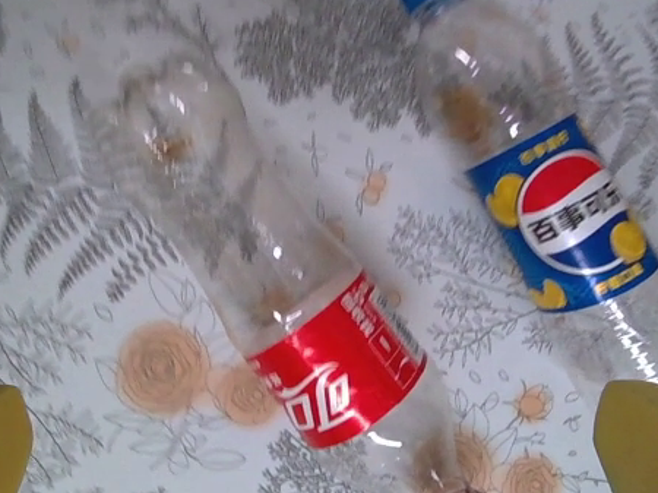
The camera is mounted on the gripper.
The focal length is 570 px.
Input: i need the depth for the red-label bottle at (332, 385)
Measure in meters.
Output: 0.207
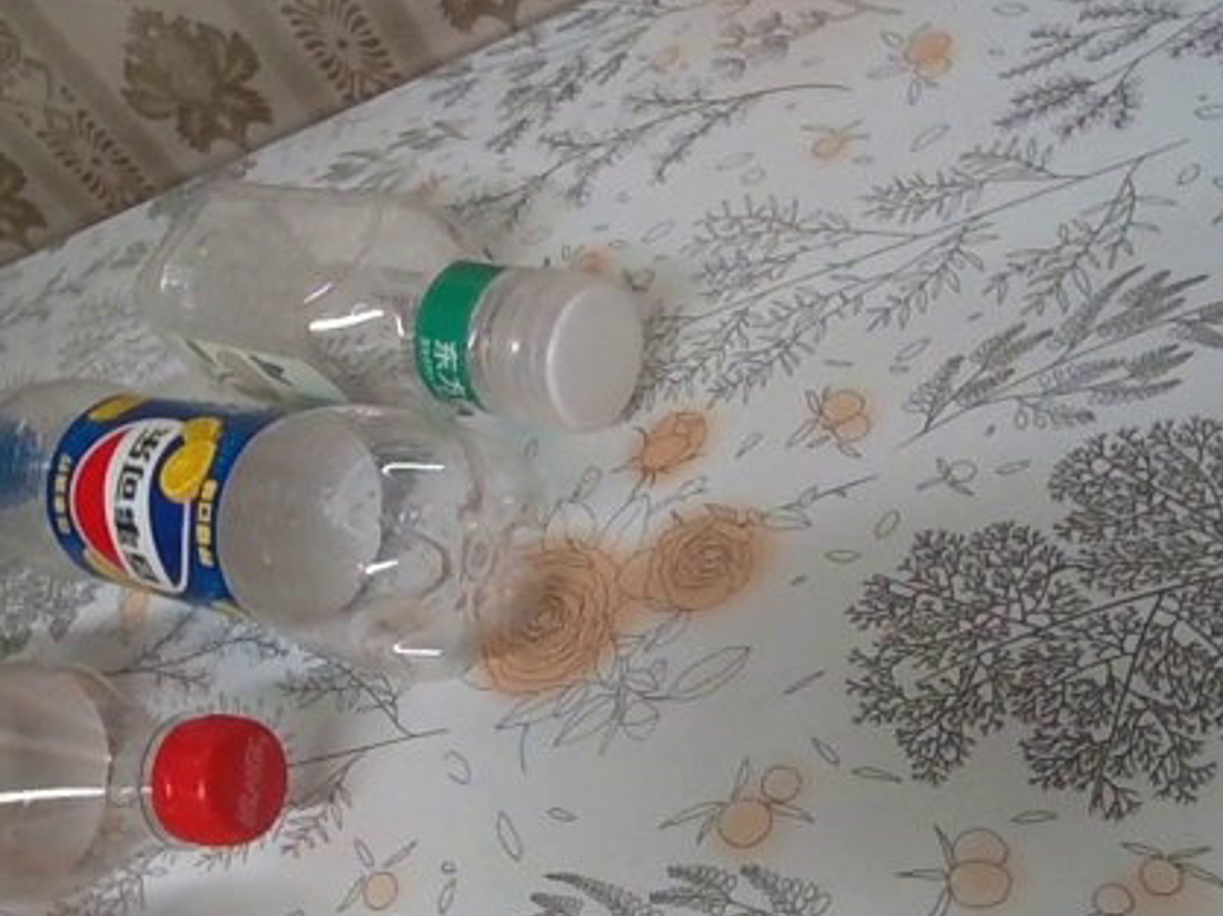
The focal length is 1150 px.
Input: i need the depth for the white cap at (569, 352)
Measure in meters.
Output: 0.278
